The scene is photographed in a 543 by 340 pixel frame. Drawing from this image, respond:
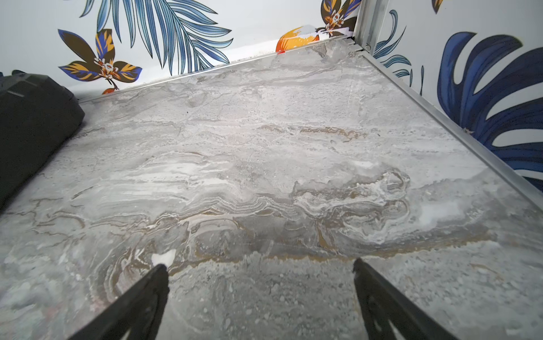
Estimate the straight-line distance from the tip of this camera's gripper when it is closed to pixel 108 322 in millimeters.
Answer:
61

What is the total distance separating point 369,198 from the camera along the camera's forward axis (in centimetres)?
16.7

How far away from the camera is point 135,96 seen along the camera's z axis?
337mm

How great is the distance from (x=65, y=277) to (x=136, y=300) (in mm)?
156

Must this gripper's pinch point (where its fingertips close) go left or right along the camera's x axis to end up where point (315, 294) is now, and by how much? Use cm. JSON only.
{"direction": "right", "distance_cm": 3.6}

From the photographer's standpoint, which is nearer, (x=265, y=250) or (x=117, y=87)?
(x=265, y=250)

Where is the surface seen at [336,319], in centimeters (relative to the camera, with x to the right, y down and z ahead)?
(4.7, 9.2, 12.2)

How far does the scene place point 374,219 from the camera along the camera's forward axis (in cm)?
15.6

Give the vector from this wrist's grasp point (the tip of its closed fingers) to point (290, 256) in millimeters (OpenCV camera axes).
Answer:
(21, 15, 52)

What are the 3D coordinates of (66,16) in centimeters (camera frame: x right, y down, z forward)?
(-33.3, -23.6, 32.0)

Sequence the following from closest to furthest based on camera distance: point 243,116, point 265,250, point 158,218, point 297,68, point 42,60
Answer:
point 265,250 < point 158,218 < point 243,116 < point 297,68 < point 42,60

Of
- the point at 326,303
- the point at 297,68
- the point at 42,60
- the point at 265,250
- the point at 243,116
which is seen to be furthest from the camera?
the point at 42,60

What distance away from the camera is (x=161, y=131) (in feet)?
0.871

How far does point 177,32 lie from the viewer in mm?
352

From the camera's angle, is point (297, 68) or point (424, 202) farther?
point (297, 68)

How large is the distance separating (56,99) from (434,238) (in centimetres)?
45.4

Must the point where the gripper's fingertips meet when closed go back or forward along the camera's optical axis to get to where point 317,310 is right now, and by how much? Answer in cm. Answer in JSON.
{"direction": "forward", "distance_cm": 3.1}

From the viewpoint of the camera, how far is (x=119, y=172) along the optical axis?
228 millimetres

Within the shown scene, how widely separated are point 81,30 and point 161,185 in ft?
1.125

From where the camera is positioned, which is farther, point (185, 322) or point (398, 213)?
point (398, 213)

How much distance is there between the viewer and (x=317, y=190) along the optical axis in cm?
17.8

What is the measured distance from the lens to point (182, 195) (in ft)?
0.639

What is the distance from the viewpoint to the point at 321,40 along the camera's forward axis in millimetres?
392

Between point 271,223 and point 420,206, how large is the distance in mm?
125

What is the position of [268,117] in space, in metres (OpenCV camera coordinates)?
(0.007, -0.060, 0.253)

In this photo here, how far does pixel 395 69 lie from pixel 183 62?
0.403m

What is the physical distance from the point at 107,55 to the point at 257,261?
448 mm
